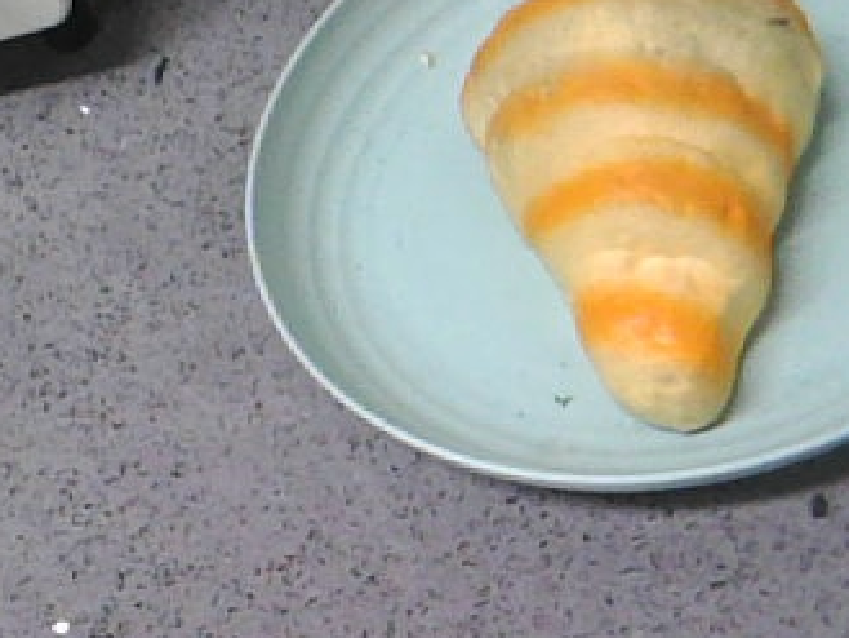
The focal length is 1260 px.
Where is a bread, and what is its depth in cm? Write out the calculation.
Pixel: (641, 99)
Edge pixels: (531, 241), (821, 79)
Size in pixels = √((821 − 531)² + (241 − 79)²) = 332 px
Real size ≈ 7.6 cm
Distance = focal length × real size ÷ size in pixels = 1260 × 7.6 ÷ 332 = 28.8 cm
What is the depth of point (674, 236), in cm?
27.3
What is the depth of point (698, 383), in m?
0.270
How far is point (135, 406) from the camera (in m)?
0.340
